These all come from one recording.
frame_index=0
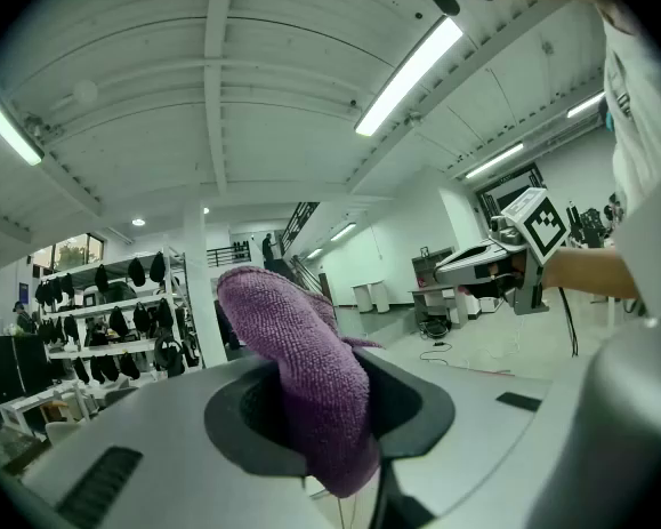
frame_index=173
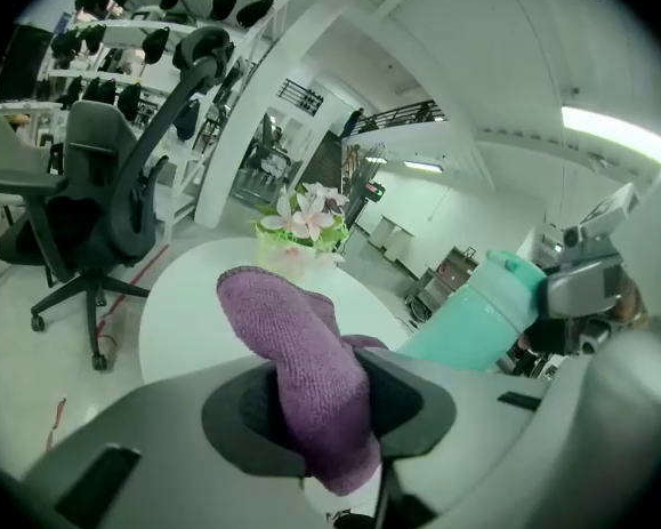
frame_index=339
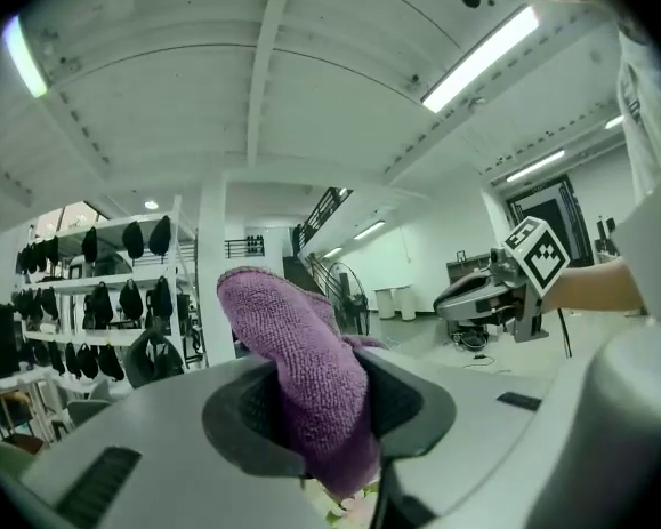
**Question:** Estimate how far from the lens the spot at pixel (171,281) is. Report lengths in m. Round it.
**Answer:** Roughly 0.9m.

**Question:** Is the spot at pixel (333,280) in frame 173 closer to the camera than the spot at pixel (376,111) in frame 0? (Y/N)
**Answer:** Y.

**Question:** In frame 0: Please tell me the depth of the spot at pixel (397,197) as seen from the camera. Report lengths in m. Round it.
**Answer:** Roughly 3.5m.

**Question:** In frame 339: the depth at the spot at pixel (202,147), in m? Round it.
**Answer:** Roughly 1.5m.

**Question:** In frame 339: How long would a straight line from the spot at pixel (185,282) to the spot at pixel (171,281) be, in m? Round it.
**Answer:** Roughly 0.3m.

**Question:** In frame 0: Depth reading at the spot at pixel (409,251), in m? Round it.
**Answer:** Roughly 3.5m.

